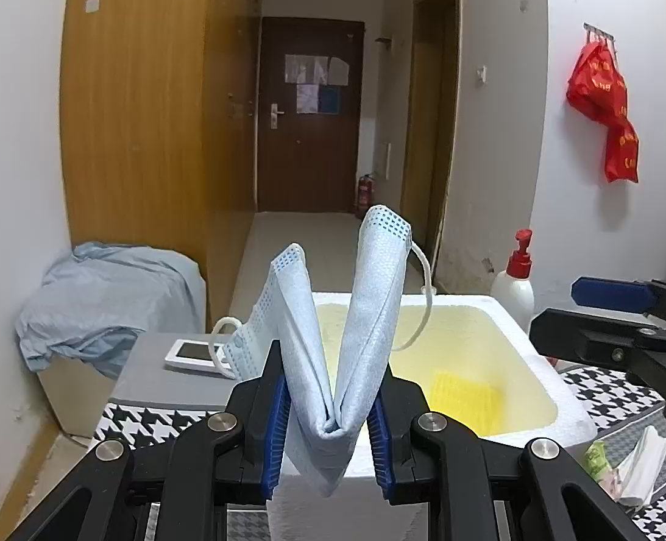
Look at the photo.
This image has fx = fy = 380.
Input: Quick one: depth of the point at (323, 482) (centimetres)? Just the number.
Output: 10.1
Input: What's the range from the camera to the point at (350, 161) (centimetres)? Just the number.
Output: 379.2
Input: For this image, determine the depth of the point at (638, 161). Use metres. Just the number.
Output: 1.303
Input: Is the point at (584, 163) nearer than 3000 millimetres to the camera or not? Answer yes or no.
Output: yes
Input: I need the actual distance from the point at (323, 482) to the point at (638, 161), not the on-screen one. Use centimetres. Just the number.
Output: 199.1
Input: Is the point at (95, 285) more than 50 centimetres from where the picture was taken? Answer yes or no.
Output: yes
